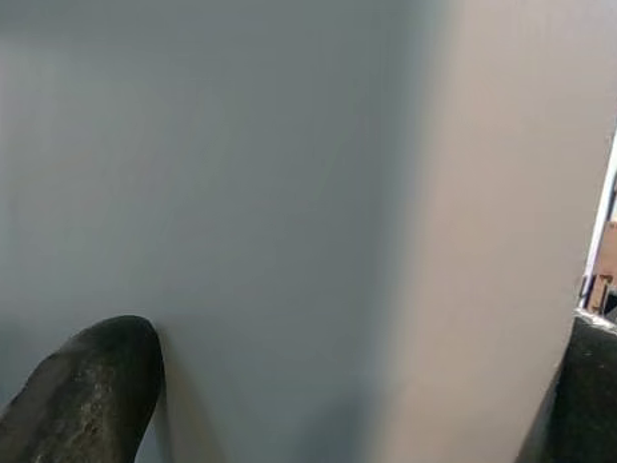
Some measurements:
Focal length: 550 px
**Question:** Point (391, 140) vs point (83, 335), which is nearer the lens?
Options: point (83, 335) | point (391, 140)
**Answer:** point (391, 140)

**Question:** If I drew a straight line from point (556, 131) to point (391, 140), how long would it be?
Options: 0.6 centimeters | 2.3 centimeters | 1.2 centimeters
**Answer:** 2.3 centimeters

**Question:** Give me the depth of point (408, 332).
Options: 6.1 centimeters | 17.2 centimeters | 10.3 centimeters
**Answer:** 6.1 centimeters

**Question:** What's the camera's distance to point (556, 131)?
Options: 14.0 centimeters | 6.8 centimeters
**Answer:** 6.8 centimeters

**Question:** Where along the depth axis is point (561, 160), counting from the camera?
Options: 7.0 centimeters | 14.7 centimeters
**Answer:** 7.0 centimeters

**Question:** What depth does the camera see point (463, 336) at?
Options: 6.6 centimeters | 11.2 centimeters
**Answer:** 6.6 centimeters

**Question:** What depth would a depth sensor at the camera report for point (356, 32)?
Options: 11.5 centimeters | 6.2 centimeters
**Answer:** 6.2 centimeters

